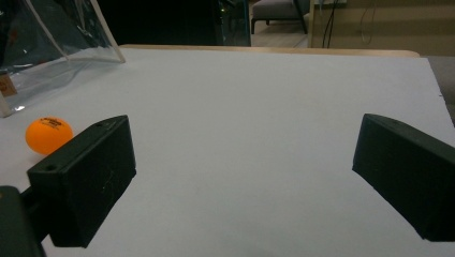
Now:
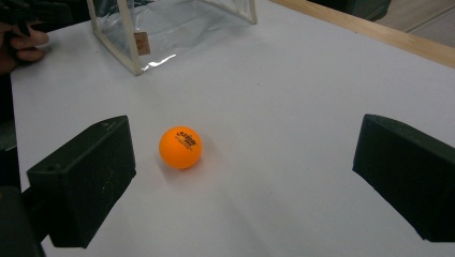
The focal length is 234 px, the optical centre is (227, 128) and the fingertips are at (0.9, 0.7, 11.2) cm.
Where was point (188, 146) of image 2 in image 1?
[53, 126]
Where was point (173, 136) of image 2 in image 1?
[36, 122]
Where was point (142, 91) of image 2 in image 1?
[11, 125]
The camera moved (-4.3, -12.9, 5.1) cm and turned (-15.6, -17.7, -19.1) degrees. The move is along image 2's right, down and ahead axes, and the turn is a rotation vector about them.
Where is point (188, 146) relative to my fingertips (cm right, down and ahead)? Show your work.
Same point in image 1: (53, 126)
Lens distortion: small
Without the rotation = (53, 126) rotated by (15.6, 17.7, 19.1) degrees = (157, 25)
Shift in y = 25 - 146 = -121 px
Pixels from centre = 25 - 128 = -103 px
Depth = (focal length * move down - pixels from centre * move ahead) / shift = (234 * (-12.9) - (-103) * 5.1) / (-121) = (-3018.6 - (-525.3)) / (-121) = -2493.3 / (-121) = 20.6 cm
Right of the camera = (x - centre x) * depth / focal length = (188 - 227) * 20.6 / 234 = -3.4 cm
Down from the camera = (y - centre y) * depth / focal length = (146 - 128) * 20.6 / 234 = 1.6 cm
From the fingertips = (right, down, depth) - fingertips = (-3.4, 1.6, 20.6) - (0.9, 0.7, 11.2) = (-4.3, 0.9, 9.4) cm
Between the fingers? no
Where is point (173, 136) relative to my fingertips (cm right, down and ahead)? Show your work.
Same point in image 1: (36, 122)
Lens distortion: small
Without the rotation = (36, 122) rotated by (15.6, 17.7, 19.1) degrees = (146, 18)
Shift in y = 18 - 136 = -118 px
Pixels from centre = 18 - 128 = -110 px
Depth = (focal length * move down - pixels from centre * move ahead) / shift = (234 * (-12.9) - (-110) * 5.1) / (-118) = (-3018.6 - (-561)) / (-118) = -2457.6 / (-118) = 20.8 cm
Right of the camera = (x - centre x) * depth / focal length = (173 - 227) * 20.8 / 234 = -4.8 cm
Down from the camera = (y - centre y) * depth / focal length = (136 - 128) * 20.8 / 234 = 0.7 cm
From the fingertips = (right, down, depth) - fingertips = (-4.8, 0.7, 20.8) - (0.9, 0.7, 11.2) = (-5.7, 0.0, 9.6) cm
Between the fingers? no
